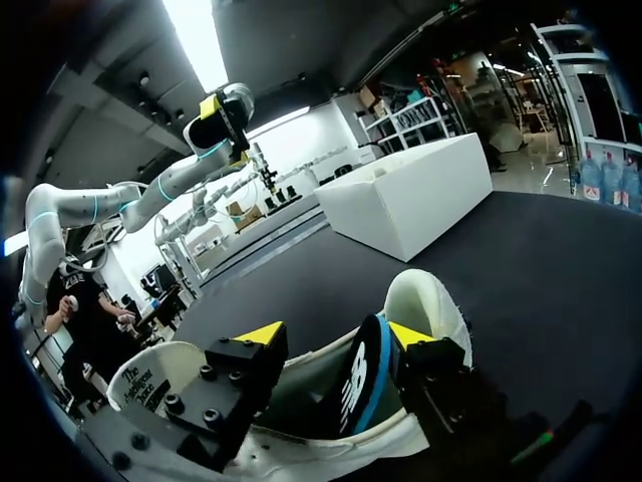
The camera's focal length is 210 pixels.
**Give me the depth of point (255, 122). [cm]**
In this image, the depth of point (255, 122) is roughly 377.8 cm.

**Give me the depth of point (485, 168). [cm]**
In this image, the depth of point (485, 168) is roughly 35.4 cm.

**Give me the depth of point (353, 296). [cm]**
In this image, the depth of point (353, 296) is roughly 31.7 cm.

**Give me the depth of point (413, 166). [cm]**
In this image, the depth of point (413, 166) is roughly 28.6 cm.

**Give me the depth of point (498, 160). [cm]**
In this image, the depth of point (498, 160) is roughly 259.9 cm.

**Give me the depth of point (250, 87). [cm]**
In this image, the depth of point (250, 87) is roughly 312.5 cm.

